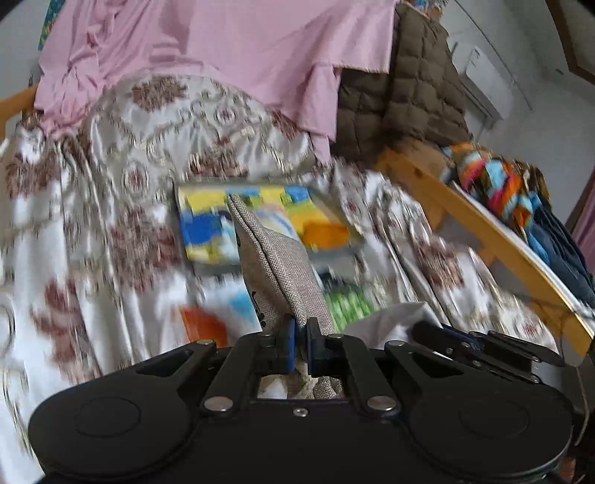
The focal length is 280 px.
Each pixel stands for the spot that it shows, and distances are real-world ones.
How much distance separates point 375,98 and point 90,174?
33.20 inches

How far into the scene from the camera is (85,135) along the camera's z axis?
42.7cm

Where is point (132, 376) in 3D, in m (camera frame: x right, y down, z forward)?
(-0.047, 0.033, 0.062)

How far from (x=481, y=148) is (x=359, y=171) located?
15.59 inches

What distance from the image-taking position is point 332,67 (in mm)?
724

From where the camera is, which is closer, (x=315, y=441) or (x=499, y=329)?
(x=315, y=441)

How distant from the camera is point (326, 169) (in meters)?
0.825

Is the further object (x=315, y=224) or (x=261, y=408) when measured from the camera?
(x=315, y=224)

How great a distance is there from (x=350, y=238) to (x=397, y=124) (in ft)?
1.358

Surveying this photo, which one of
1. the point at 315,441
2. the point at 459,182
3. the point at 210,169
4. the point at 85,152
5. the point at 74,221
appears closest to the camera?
the point at 315,441

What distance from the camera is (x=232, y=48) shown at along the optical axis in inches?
30.55

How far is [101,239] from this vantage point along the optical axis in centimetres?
31.1

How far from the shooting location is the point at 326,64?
71.6 cm

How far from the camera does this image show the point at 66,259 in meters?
0.236

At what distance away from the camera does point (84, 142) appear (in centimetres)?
41.8

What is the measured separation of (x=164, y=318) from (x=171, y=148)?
0.413 m

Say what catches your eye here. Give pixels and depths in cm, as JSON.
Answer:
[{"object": "beige fabric pouch", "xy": [277, 268], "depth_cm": 15.2}]

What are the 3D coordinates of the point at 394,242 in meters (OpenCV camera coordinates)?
(0.212, -0.033, 0.606)
